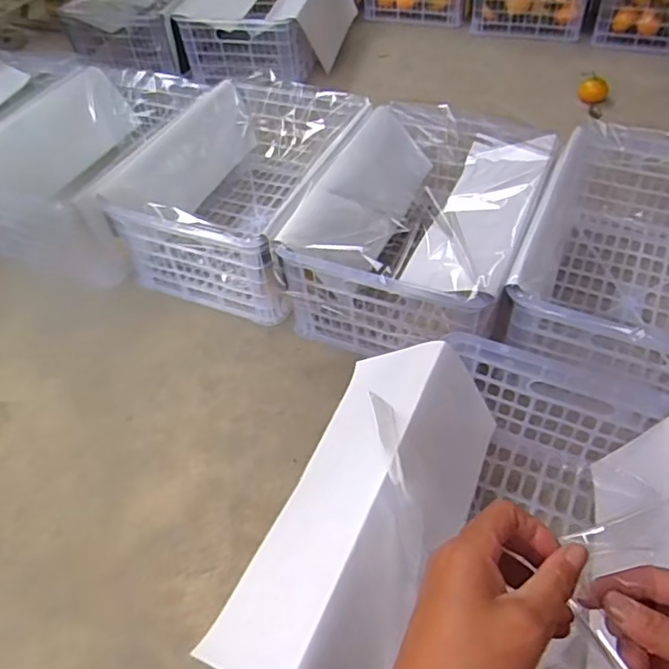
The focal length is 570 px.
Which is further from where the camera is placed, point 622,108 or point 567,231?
point 622,108

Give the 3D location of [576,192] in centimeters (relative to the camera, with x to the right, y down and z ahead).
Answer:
(40.5, -23.8, 94.8)

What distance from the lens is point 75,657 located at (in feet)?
2.048

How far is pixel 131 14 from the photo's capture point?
1.501 meters

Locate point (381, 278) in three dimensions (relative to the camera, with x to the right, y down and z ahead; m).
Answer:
(0.058, -0.070, 0.709)

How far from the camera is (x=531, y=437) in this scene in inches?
27.68

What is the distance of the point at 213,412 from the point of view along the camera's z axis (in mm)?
824

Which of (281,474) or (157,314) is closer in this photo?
(281,474)

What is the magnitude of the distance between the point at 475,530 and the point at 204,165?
0.946m

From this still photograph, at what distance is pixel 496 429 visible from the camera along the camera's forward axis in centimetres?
72.0

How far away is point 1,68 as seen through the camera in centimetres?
125.4

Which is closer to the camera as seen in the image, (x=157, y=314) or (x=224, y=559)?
(x=224, y=559)

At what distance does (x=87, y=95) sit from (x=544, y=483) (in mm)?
1116

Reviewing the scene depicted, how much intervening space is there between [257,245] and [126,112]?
627 millimetres

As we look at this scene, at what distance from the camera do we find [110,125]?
118.4 centimetres

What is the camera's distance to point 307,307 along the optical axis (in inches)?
32.94

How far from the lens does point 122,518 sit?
728 millimetres

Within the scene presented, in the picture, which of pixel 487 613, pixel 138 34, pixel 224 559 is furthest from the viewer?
pixel 138 34

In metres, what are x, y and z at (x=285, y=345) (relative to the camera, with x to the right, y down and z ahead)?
(-0.077, 0.018, 0.889)

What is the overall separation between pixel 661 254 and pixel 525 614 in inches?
33.25

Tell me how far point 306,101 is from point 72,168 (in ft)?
1.609

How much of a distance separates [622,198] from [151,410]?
837mm

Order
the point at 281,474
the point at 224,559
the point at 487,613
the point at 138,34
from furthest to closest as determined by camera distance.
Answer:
the point at 138,34 > the point at 281,474 > the point at 224,559 > the point at 487,613
